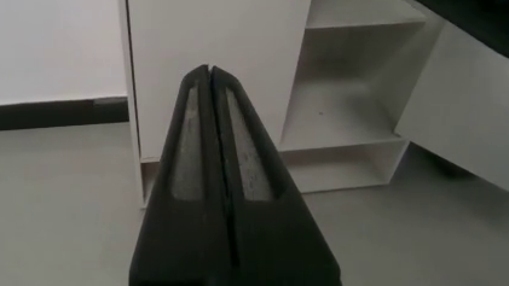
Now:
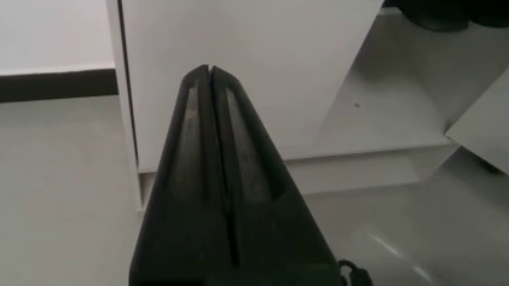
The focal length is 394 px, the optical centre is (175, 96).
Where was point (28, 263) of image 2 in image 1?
[48, 253]
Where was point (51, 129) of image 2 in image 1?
[68, 147]
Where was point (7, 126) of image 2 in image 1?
[31, 145]
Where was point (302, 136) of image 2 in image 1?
[273, 128]
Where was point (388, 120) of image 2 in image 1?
[346, 122]
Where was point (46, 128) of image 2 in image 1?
[64, 146]
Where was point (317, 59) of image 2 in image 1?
[273, 56]
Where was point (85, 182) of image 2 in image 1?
[97, 188]
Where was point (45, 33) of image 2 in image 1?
[67, 65]
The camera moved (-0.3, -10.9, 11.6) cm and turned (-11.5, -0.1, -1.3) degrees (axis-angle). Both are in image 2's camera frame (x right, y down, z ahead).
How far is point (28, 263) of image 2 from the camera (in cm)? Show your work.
Same point in image 1: (48, 253)
Lens distortion: small
With the camera's turn undone = (48, 253) rotated by (11.5, 0.1, 1.3) degrees = (53, 164)
Disparity in y = 164 - 263 = -99 px
Pixels from centre = 164 - 96 = 68 px
Depth = (focal length * move down - pixels from centre * move ahead) / disparity = (394 * (-10.9) - 68 * 11.6) / (-99) = (-4294.6 - 788.8) / (-99) = -5083.4 / (-99) = 51.3 cm
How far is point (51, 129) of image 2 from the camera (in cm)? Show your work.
Same point in image 1: (68, 147)
Lens distortion: small
With the camera's turn undone = (68, 147) rotated by (11.5, 0.1, 1.3) degrees = (69, 65)
Disparity in y = 65 - 129 = -64 px
Pixels from centre = 65 - 96 = -31 px
Depth = (focal length * move down - pixels from centre * move ahead) / disparity = (394 * (-10.9) - (-31) * 11.6) / (-64) = (-4294.6 - (-359.6)) / (-64) = -3935 / (-64) = 61.5 cm
